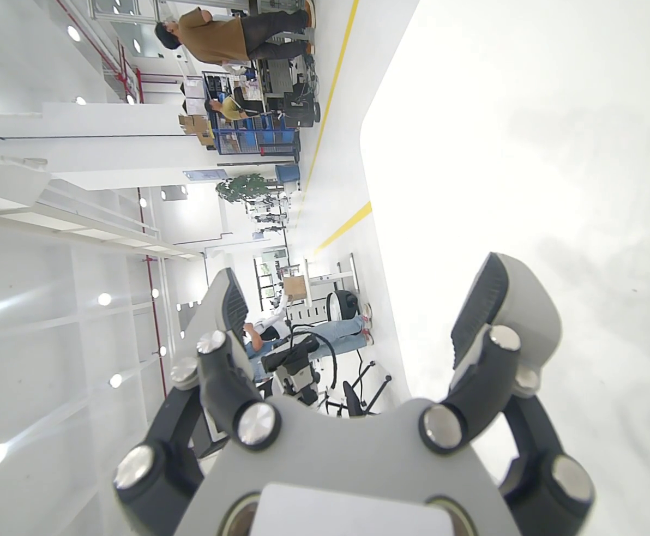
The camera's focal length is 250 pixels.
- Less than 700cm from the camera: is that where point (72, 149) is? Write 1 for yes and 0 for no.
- 1
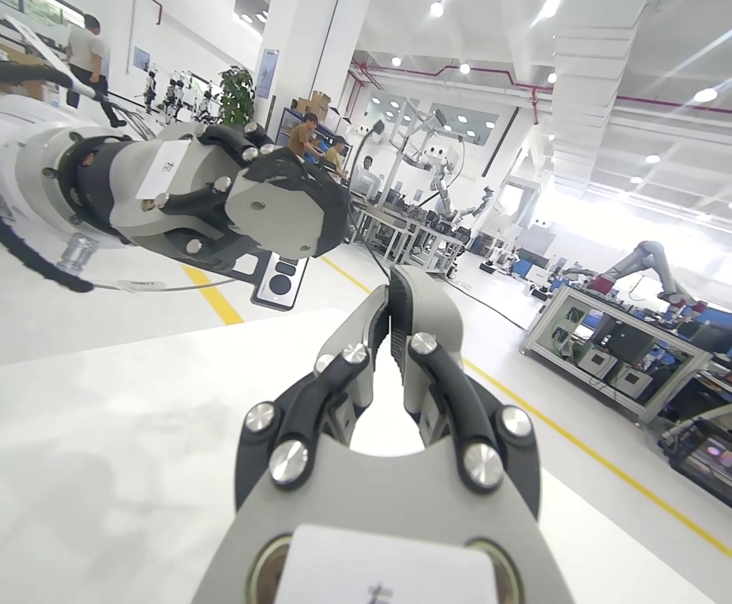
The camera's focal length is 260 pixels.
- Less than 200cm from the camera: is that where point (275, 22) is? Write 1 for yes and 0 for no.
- 0
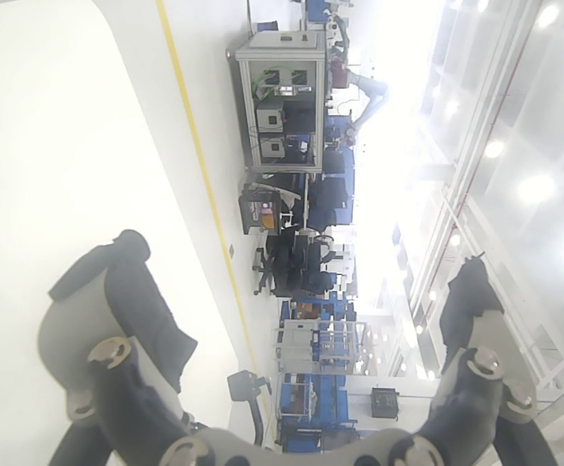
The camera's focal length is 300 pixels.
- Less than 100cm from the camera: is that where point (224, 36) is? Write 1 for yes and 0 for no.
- 0
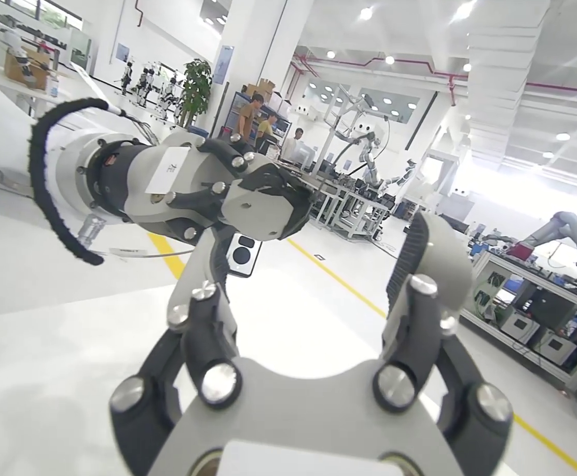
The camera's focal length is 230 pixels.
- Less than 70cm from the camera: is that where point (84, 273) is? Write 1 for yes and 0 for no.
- 0
